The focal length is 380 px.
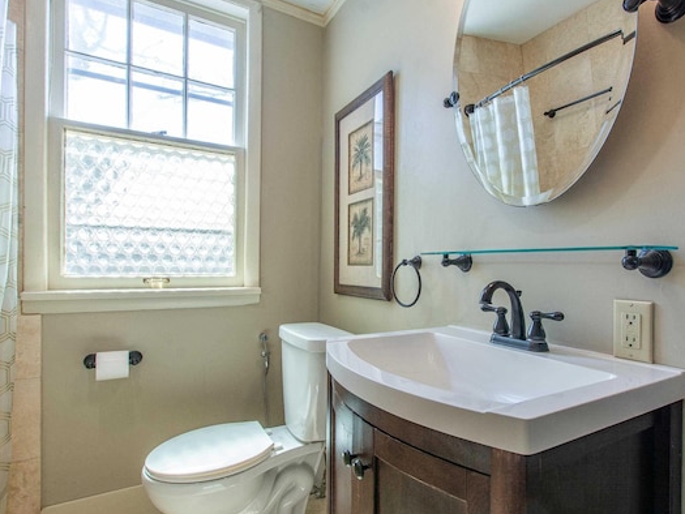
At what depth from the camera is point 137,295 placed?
5.40 ft

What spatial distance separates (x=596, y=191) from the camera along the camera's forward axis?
805 millimetres

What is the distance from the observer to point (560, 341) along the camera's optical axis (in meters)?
0.86

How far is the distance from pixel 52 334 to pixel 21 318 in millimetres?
116

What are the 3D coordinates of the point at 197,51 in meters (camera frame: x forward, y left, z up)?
(1.91, 0.70, 1.00)

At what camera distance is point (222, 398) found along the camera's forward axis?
71.2 inches

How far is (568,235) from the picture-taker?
2.82ft

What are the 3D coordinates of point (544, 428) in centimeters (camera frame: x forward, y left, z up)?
(47, -26, -22)

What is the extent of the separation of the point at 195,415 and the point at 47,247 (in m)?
0.94

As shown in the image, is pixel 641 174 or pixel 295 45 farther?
pixel 295 45

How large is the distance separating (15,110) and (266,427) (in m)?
1.67

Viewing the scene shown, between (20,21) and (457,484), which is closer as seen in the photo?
(457,484)

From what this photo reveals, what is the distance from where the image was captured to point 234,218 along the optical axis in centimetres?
192

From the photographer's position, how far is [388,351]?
99cm

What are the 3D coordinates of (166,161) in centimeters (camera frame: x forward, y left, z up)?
(180, 81, 44)

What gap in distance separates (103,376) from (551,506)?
164 centimetres

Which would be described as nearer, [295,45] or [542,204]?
[542,204]

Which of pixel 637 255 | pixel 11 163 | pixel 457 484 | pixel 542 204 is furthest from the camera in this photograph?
pixel 11 163

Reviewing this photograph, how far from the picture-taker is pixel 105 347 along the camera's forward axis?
1.62 m

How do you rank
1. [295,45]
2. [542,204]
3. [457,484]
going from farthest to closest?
[295,45] → [542,204] → [457,484]

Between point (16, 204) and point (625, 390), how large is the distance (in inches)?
75.6

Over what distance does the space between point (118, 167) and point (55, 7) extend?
0.66 m

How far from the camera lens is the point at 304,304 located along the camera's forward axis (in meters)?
2.03
